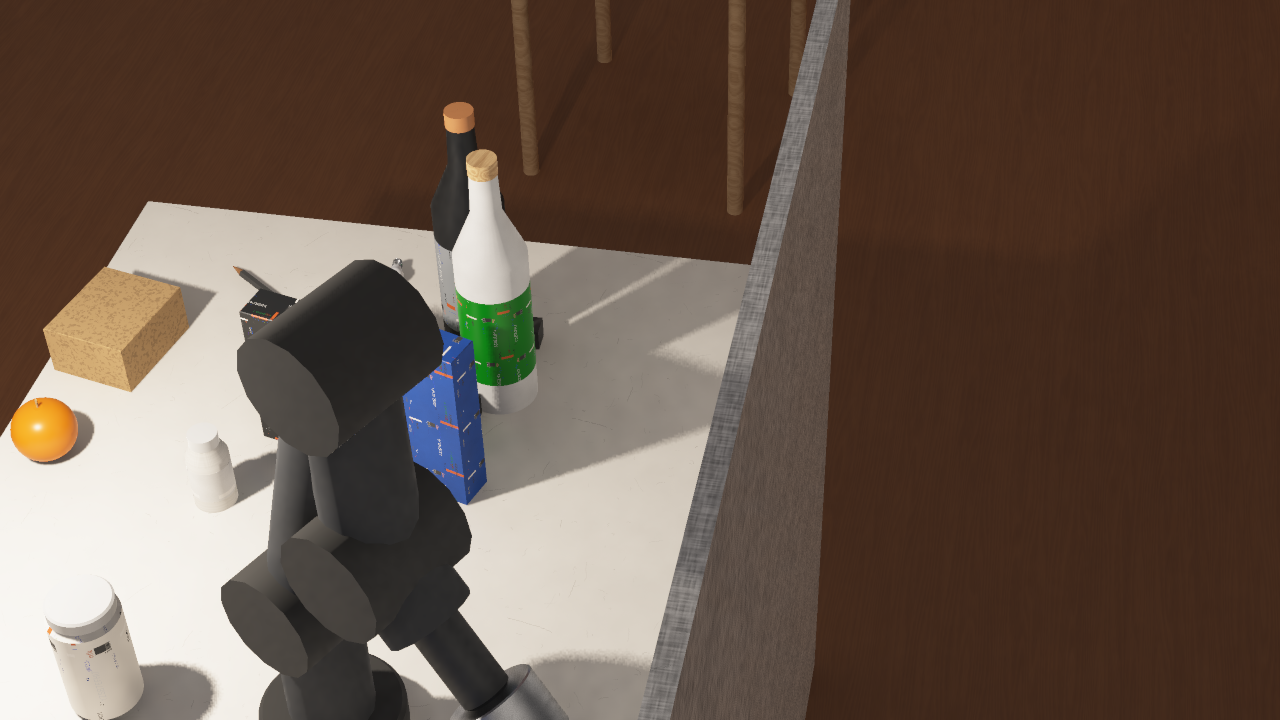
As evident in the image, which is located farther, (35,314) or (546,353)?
(35,314)

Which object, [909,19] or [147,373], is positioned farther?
[909,19]

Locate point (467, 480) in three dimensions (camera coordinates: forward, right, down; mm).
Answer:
(1997, -171, 119)

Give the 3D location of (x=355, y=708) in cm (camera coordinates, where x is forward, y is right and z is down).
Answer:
(174.6, -24.6, 30.1)

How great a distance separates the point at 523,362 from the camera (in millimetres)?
2080

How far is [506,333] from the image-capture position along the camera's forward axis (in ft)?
6.70

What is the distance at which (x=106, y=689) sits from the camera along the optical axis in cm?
178.9

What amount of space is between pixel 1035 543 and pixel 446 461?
1198mm

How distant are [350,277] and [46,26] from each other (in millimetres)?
2810

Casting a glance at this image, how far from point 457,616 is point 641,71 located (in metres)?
2.40

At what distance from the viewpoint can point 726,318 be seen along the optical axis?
222.1 centimetres

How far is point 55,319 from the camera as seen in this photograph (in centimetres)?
215.3

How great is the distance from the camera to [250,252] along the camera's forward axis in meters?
2.33

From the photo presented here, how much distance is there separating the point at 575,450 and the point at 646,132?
169.5cm

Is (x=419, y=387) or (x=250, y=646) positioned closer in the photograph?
(x=250, y=646)

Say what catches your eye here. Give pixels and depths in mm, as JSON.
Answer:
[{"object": "jar", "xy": [92, 647], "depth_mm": 1751}]

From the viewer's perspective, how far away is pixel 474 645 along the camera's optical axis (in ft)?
5.13

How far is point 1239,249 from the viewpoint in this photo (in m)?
3.39
